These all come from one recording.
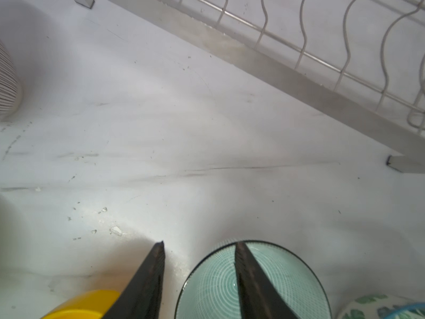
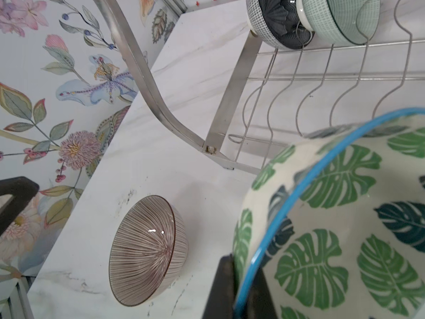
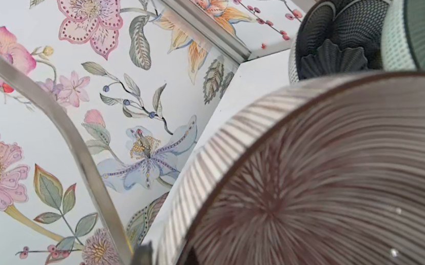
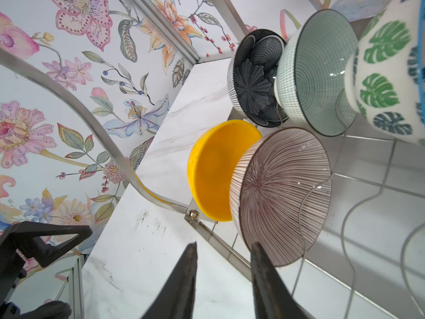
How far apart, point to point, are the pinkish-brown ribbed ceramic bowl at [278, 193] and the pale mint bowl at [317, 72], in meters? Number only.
0.143
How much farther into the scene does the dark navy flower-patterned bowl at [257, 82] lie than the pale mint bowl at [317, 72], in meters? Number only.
0.063
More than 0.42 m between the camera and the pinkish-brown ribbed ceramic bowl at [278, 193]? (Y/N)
N.
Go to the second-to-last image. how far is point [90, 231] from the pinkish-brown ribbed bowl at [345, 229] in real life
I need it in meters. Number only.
0.593
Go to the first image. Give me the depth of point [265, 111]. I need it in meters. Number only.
0.195
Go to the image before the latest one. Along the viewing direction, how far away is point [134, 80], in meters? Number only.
0.670
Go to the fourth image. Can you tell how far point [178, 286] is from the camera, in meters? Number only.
0.068
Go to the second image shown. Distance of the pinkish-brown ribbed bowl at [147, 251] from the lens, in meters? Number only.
0.356
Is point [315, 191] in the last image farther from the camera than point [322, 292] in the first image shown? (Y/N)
Y.
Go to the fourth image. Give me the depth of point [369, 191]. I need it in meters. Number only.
0.180
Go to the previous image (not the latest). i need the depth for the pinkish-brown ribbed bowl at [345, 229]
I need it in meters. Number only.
0.143
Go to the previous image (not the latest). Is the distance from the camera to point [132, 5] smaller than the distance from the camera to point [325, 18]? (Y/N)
N.
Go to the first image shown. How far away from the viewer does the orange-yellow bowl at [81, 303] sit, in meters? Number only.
0.134
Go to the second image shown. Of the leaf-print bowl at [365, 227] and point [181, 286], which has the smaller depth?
leaf-print bowl at [365, 227]
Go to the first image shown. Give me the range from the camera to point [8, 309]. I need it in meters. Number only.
0.175
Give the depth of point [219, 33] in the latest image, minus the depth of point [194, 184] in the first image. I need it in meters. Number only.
0.298
